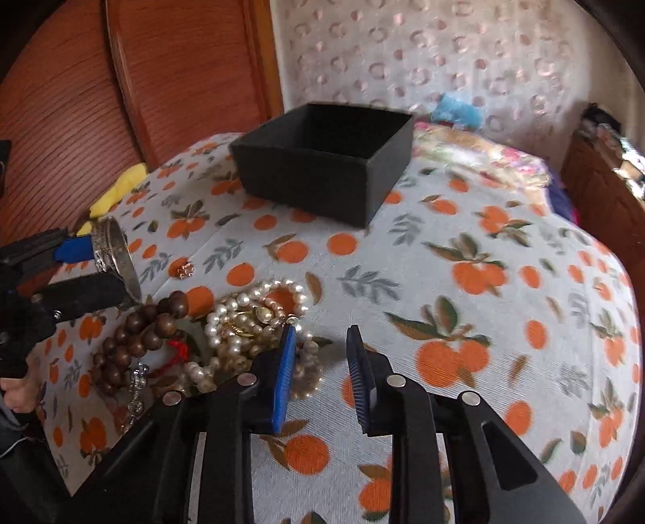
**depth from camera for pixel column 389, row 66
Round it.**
Approximately 1.33 m

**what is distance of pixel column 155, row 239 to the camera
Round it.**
Approximately 0.21 m

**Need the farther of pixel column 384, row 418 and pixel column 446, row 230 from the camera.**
Pixel column 446, row 230

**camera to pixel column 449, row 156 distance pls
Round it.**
Approximately 0.85 m

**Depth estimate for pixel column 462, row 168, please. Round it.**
Approximately 0.79 m

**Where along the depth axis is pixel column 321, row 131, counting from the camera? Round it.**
Approximately 0.26 m

